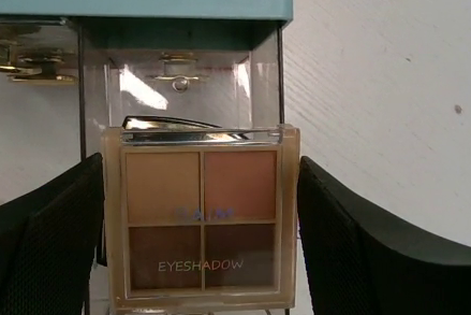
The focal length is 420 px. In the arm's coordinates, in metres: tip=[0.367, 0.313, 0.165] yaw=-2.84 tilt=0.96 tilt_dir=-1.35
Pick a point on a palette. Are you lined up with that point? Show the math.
Palette: pixel (201, 225)
Where the gripper would land if lowered straight down: (201, 164)
Error right in the picture ≈ 0.000 m
Error up in the picture ≈ -0.020 m
Picture right, in the arm's axes = (cos(yaw), sin(yaw)) = (cos(-2.84), sin(-2.84)) = (-0.955, -0.297)
Picture up, in the arm's axes = (-sin(yaw), cos(yaw)) = (0.297, -0.955)
Move = error right × picture right + error up × picture up = 0.000 × (-0.955, -0.297) + (-0.020) × (0.297, -0.955) = (-0.006, 0.019) m
New position = tip + move = (0.367, 0.313) + (-0.006, 0.019) = (0.361, 0.332) m
Length of the move = √((-0.006)² + 0.019²) = 0.01992 m
Lined up (within 0.02 m)? 0.01992 < 0.02, so yes
